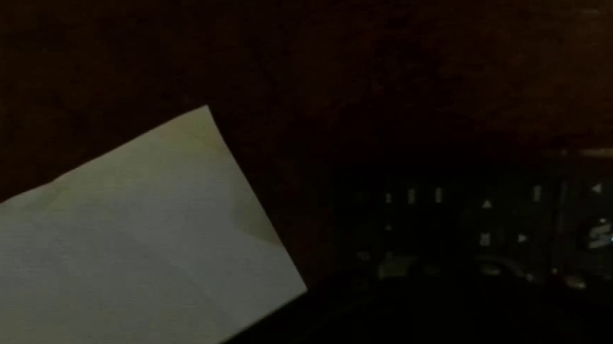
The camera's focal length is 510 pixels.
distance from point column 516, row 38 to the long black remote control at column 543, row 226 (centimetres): 6.4
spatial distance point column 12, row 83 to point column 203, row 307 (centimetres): 11.2
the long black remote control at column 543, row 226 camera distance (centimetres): 16.3
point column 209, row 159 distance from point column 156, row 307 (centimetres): 7.2
